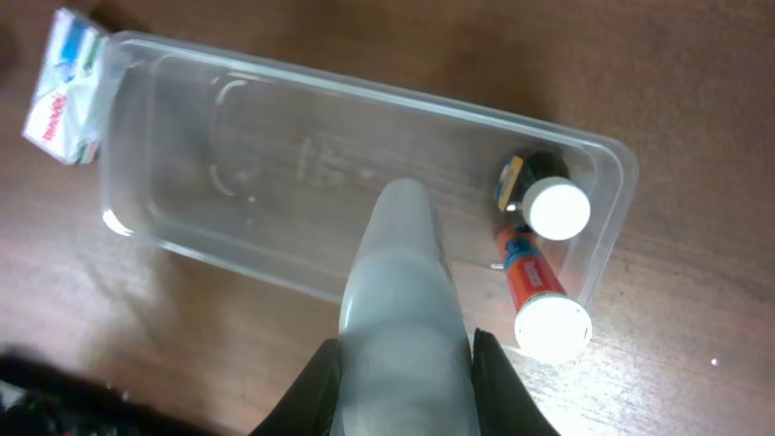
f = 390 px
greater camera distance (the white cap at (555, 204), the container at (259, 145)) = container
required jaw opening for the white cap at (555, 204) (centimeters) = 3.2
